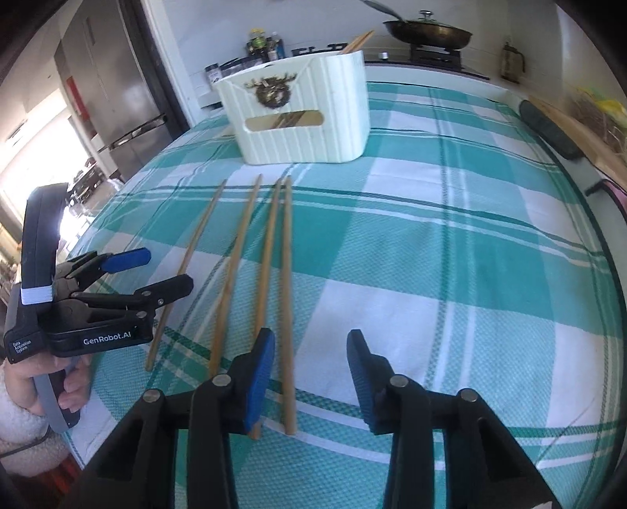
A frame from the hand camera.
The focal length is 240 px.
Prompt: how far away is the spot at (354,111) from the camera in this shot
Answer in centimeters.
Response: About 20.6 cm

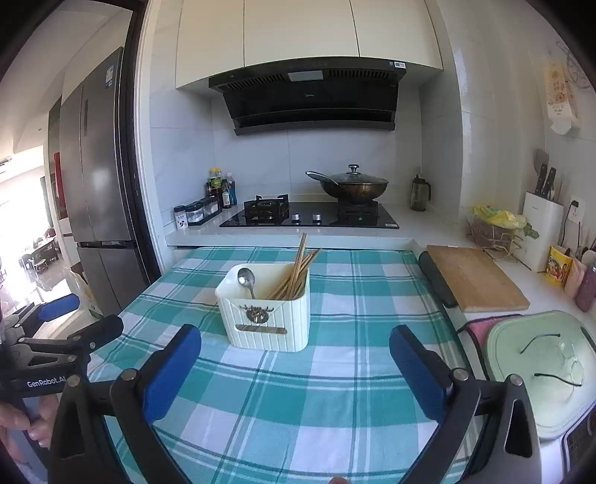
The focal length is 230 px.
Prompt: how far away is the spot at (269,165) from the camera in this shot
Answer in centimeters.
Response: About 128.5 cm

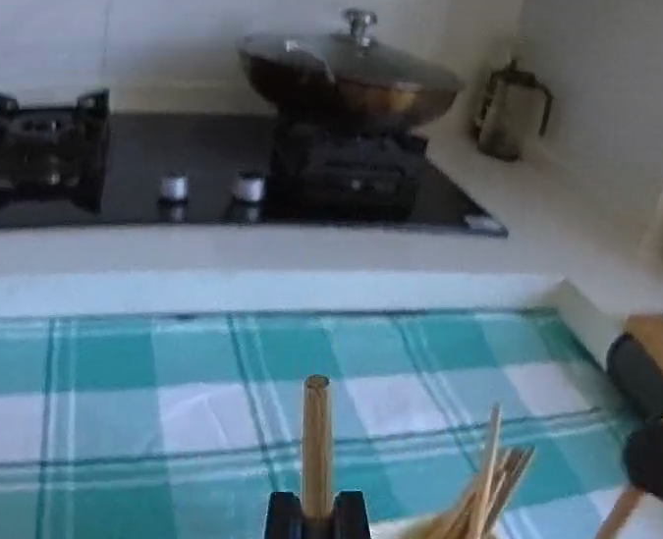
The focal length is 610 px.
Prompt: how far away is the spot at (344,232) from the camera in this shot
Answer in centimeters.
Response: About 69.3 cm

